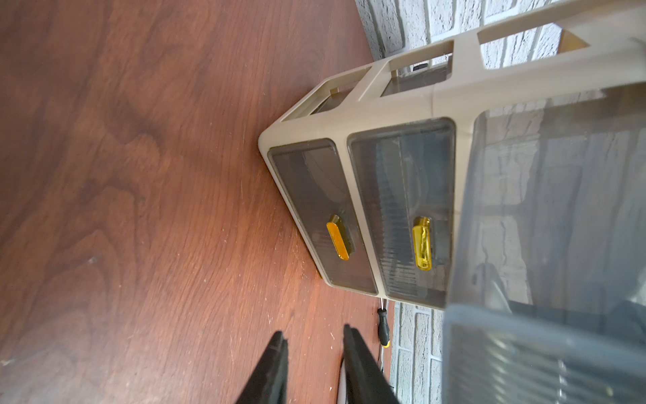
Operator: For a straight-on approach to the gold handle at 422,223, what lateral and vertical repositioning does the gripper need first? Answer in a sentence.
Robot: Depth aside, aligning with the gold handle at 422,223 needs a move of 3.1 inches to the right and 0.0 inches up.
